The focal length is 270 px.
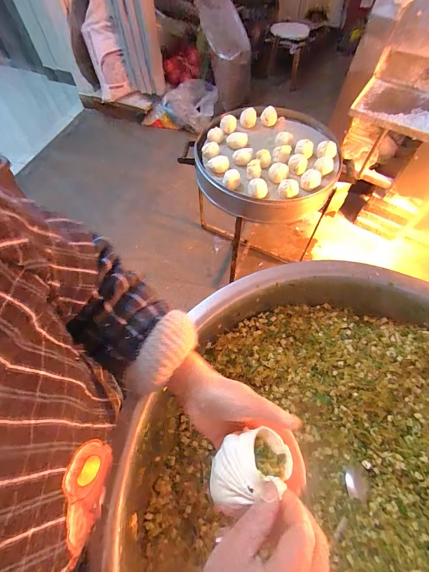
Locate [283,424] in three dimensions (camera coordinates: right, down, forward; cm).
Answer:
(6.7, 13.6, 26.6)

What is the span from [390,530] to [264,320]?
1.265 feet

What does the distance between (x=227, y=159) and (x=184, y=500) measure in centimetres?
98.8

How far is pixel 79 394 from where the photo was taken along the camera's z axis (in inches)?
8.18

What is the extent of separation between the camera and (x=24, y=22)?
178.2cm

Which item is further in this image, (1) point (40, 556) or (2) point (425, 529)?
(2) point (425, 529)

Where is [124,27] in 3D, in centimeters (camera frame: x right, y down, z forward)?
(-50.7, -146.0, 153.6)

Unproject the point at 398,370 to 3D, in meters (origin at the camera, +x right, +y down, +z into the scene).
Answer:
(0.337, 0.155, 0.499)

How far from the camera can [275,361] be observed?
0.532 m

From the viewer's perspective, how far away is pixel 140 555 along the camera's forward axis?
0.363m

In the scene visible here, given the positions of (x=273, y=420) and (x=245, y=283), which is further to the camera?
(x=245, y=283)

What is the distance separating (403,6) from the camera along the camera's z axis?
985 millimetres

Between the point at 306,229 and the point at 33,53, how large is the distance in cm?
225.7

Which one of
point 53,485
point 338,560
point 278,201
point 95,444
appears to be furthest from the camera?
point 278,201

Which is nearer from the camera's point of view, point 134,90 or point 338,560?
point 338,560

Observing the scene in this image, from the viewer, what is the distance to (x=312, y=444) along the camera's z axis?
0.519 m

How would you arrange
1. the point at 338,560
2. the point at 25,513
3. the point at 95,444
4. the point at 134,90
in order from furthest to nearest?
the point at 134,90 → the point at 338,560 → the point at 95,444 → the point at 25,513

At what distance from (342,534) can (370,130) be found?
5.134 feet

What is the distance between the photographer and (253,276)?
1.646 ft

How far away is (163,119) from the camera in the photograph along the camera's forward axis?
6.535ft

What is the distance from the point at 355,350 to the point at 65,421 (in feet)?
1.651

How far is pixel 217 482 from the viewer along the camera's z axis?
25.7cm

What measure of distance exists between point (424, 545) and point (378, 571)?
3.36 inches
